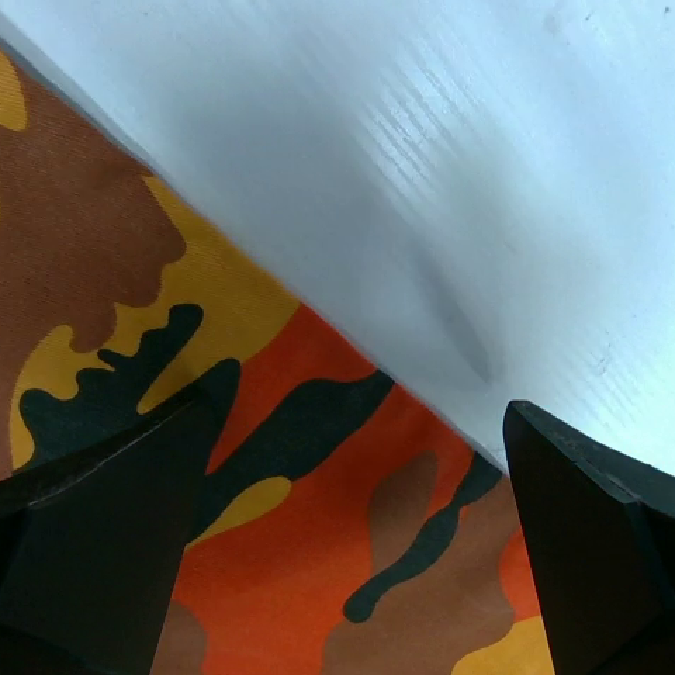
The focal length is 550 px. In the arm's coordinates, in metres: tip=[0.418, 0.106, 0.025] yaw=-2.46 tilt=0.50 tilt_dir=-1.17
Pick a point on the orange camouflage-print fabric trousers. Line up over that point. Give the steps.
Orange camouflage-print fabric trousers: pixel (357, 547)
Going straight down, the gripper lands at: (356, 400)
Offset right in the picture ≈ 0.000 m
Offset up in the picture ≈ -0.055 m
Picture right, in the arm's axes = (cos(yaw), sin(yaw)) = (cos(-2.46), sin(-2.46)) = (-0.777, -0.630)
Picture up, in the arm's axes = (-sin(yaw), cos(yaw)) = (0.630, -0.777)
Move = offset right × picture right + offset up × picture up = 0.000 × (-0.777, -0.630) + (-0.055) × (0.630, -0.777) = (-0.035, 0.043) m
New position = tip + move = (0.418, 0.106) + (-0.035, 0.043) = (0.383, 0.149) m
Distance to move = √((-0.035)² + 0.043²) = 0.055 m
Lined up already (within 0.02 m)? 0.055 ≥ 0.02, so no
